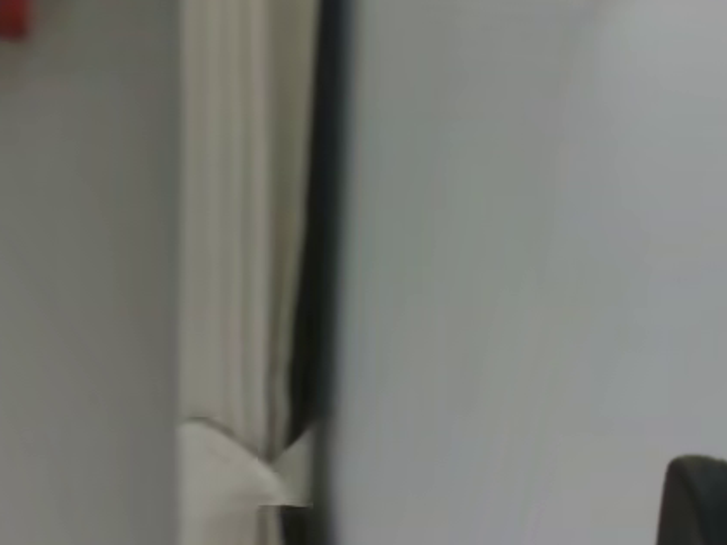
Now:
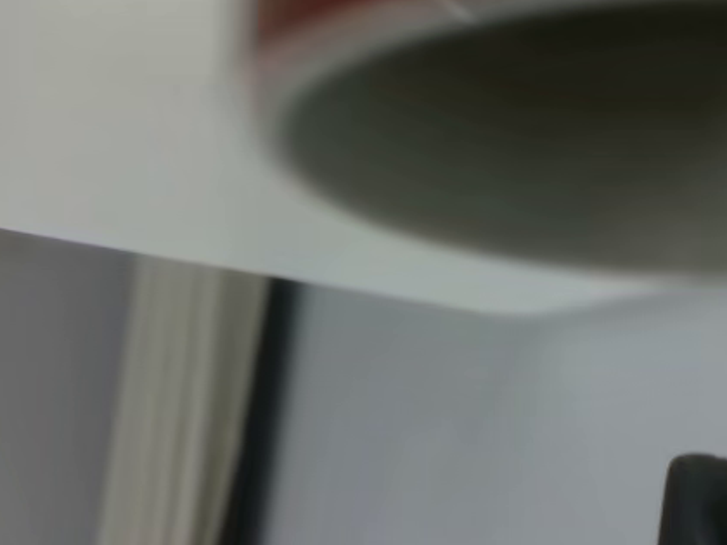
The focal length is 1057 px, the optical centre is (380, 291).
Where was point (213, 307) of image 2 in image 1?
[266, 87]
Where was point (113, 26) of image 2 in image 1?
out of view
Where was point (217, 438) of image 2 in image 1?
[283, 215]
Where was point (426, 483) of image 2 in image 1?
[493, 193]
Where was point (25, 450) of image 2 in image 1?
[99, 262]
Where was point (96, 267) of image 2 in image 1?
[144, 80]
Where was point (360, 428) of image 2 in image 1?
[423, 168]
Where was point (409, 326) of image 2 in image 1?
[463, 54]
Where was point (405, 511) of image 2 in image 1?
[474, 227]
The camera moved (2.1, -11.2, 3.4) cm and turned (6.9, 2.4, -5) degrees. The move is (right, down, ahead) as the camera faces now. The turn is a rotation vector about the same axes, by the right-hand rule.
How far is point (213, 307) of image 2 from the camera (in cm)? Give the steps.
In image 1: (266, 87)
Lens distortion: small
Corrected for the turn = (266, 87) rotated by (-6.9, -2.4, 5) degrees = (236, 205)
Shift in y = 205 − 307 = -102 px
Pixels from centre = 205 − 291 = -86 px
Depth = (focal length × move down − pixels from centre × move ahead) / shift = (1057 × (-11.2) − (-86) × 3.4) / (-102) = (-11838.4 − (-292.4)) / (-102) = -11546 / (-102) = 113.2 cm
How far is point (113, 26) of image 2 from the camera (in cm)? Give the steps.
In image 1: out of view, so can't triangulate
Depth ≈ 29.5 cm
